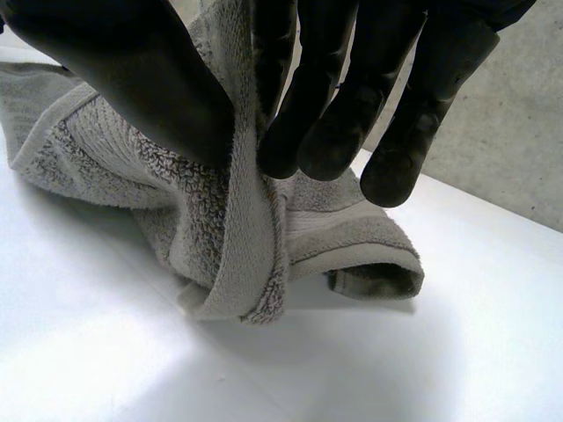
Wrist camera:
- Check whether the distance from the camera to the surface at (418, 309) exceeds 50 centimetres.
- nope
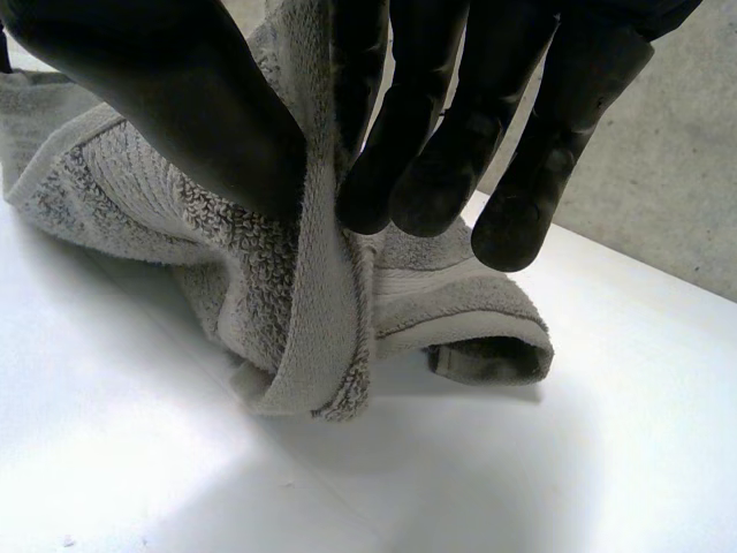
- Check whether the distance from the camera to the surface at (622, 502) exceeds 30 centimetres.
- nope
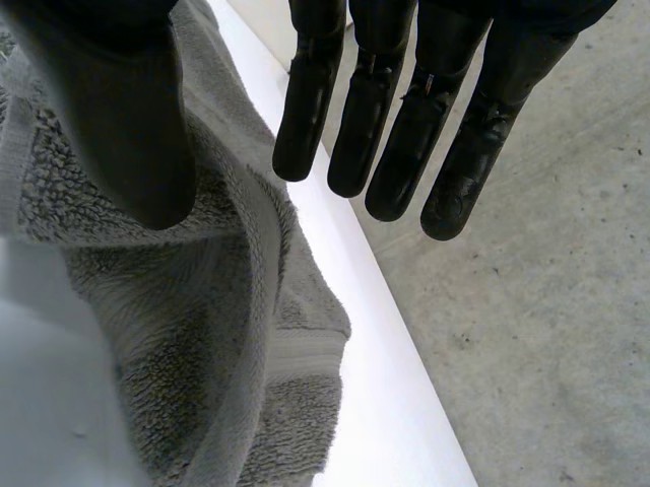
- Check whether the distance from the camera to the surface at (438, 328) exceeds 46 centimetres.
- yep
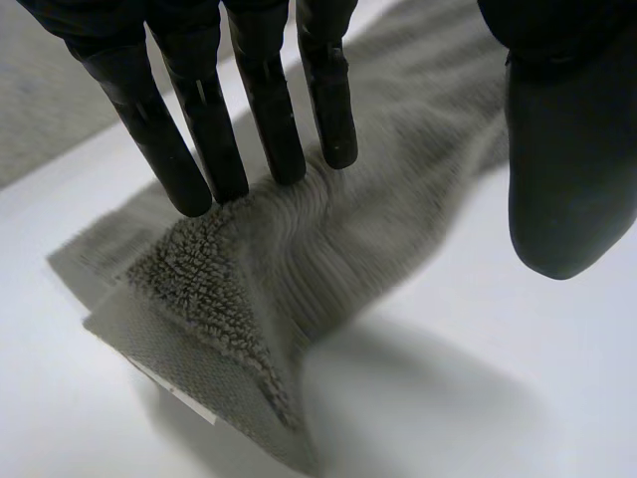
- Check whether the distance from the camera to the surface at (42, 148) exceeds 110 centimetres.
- nope
